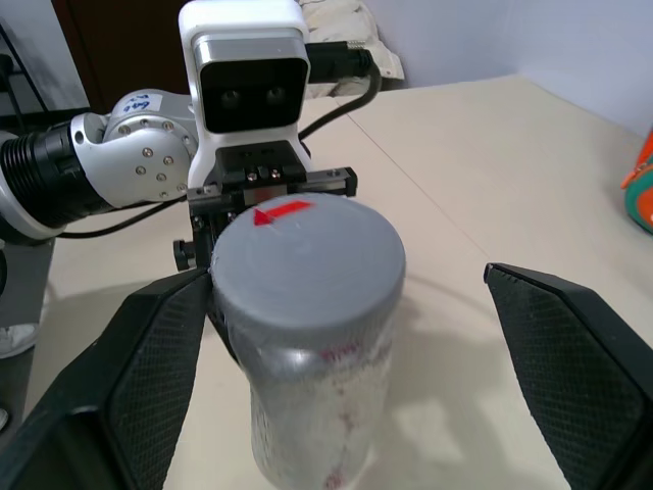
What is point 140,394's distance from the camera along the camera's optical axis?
0.208 feet

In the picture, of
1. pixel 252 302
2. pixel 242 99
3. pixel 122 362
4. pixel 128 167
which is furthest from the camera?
pixel 128 167

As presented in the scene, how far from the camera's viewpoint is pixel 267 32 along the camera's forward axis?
5.87 inches

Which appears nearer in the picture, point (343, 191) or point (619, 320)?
point (619, 320)

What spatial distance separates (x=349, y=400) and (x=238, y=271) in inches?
1.81

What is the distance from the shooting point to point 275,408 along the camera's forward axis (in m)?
0.108

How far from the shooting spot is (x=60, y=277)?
0.368m

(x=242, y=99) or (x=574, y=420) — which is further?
(x=242, y=99)

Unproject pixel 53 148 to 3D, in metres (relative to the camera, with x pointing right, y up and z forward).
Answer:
(-0.145, 0.052, 0.225)

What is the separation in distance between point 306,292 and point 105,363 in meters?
0.042

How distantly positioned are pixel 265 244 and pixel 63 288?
33.4 cm

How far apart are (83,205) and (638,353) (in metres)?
0.266

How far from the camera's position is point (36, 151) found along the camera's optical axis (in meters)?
0.226

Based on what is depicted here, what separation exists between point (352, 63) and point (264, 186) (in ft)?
0.231

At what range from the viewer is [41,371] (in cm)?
30.3

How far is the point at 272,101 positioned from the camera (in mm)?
169

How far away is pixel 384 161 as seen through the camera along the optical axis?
53.6 cm

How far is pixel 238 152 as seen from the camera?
182 millimetres

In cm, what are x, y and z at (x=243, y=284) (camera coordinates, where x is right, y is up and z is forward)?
(-1.6, -1.0, 9.2)

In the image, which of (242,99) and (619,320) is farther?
(242,99)

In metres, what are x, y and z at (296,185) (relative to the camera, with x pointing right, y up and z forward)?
(-0.008, 0.025, 0.176)

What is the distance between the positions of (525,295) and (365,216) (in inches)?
1.77

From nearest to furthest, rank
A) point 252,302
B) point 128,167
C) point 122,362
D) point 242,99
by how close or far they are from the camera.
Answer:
point 122,362
point 252,302
point 242,99
point 128,167
